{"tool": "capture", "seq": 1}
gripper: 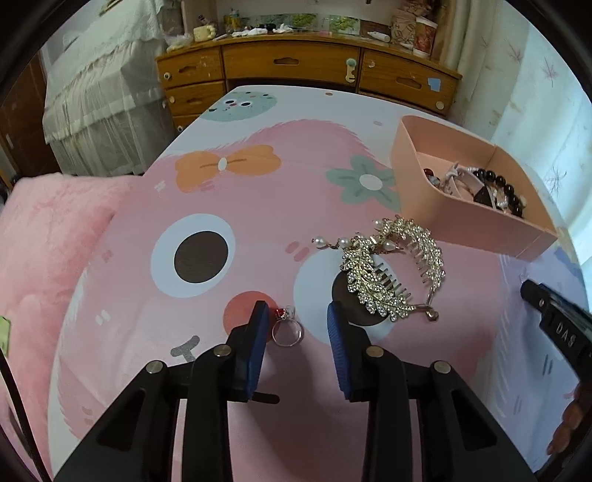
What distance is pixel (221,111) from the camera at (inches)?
10.5 in, roughly.
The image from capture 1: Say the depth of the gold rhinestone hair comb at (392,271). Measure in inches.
Somewhere near 5.6 in.
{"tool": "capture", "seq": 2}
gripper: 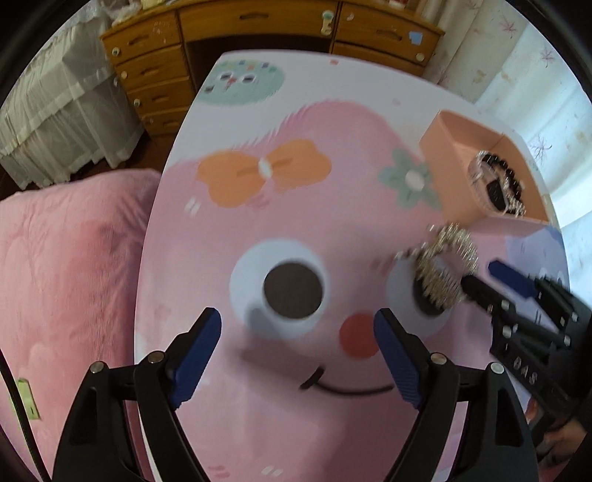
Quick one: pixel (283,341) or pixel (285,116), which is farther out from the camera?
Pixel (285,116) is farther.
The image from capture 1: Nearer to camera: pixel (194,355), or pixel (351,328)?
Pretty sure it's pixel (351,328).
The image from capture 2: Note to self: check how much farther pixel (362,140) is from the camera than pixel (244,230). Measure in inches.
by 1.3 in
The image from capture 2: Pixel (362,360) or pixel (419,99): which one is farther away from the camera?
I think pixel (419,99).
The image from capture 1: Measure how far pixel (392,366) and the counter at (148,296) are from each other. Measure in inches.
My estimate is 5.9 in.
